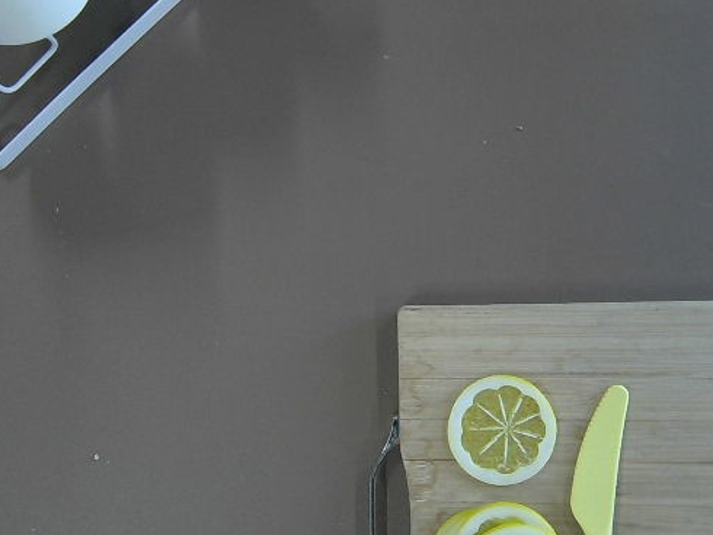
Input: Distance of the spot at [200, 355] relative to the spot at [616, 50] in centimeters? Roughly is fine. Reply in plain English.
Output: About 30 centimetres apart.
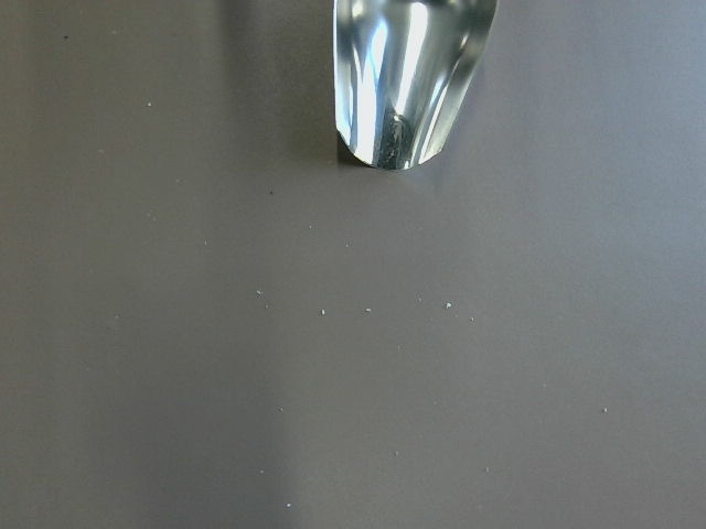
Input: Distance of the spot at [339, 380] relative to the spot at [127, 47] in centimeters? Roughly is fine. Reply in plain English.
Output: About 26 centimetres apart.
